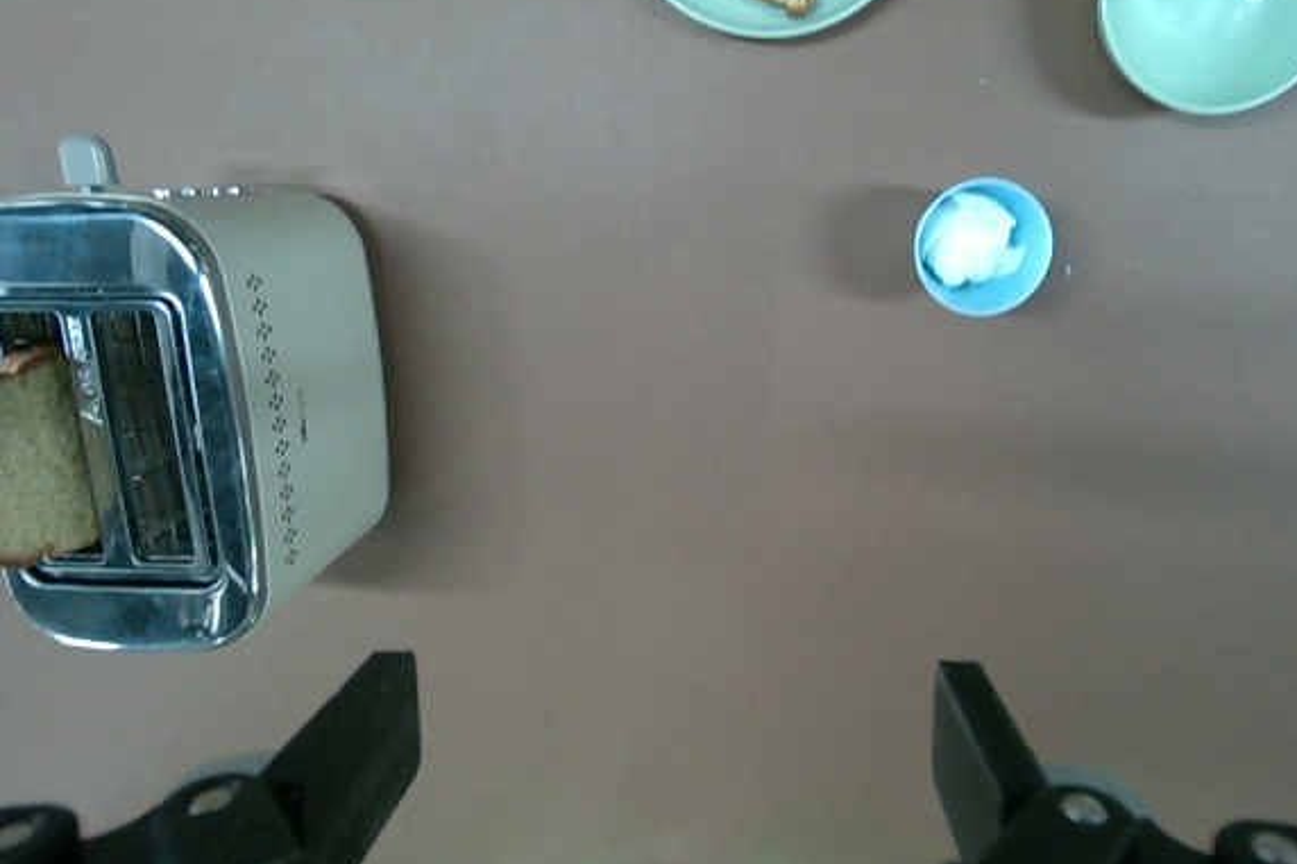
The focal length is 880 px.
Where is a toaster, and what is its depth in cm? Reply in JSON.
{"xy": [209, 314], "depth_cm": 44.8}
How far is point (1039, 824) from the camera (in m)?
0.105
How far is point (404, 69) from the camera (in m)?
0.582
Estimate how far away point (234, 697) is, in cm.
70.2
